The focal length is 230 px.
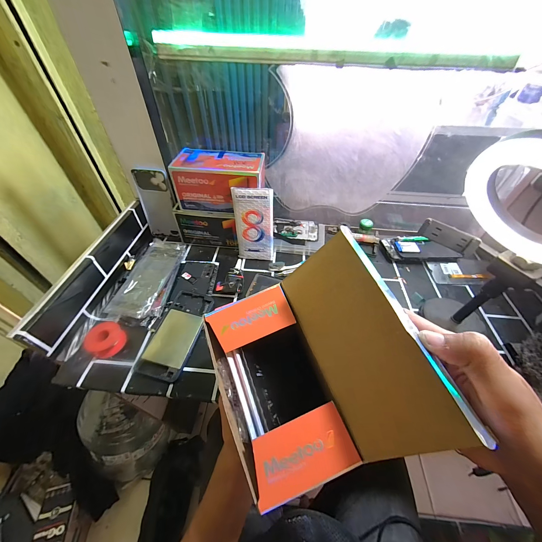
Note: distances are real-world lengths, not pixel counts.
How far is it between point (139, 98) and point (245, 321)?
435mm

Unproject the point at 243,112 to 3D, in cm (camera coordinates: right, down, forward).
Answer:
(-9.0, -51.5, 75.8)

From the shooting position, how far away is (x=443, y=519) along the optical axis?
80.9 cm

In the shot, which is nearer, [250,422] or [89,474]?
[250,422]

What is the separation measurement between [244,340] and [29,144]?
0.91 metres

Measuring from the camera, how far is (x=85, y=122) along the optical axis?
0.70 m

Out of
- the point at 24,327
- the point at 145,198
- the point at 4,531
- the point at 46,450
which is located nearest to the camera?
the point at 24,327

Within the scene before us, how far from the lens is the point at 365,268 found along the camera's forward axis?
0.18m

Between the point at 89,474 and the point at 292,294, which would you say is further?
the point at 89,474

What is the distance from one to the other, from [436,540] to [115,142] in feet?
4.88

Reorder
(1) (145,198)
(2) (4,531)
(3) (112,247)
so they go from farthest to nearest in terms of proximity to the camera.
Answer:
(2) (4,531) → (1) (145,198) → (3) (112,247)

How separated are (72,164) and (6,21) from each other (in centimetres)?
35.6

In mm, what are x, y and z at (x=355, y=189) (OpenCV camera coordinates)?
(196, -189, 542)

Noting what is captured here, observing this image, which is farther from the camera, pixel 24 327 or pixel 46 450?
pixel 46 450

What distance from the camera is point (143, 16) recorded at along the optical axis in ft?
1.22

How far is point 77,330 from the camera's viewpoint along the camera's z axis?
0.41 metres

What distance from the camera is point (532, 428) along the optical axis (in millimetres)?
131

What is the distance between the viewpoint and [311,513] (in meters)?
0.37

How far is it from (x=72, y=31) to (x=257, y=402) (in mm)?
576

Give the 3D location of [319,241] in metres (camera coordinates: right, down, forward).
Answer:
(0.115, -0.070, 0.560)

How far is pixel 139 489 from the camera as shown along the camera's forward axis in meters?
0.83

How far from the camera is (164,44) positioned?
38.3cm

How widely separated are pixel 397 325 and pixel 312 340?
3.44 inches
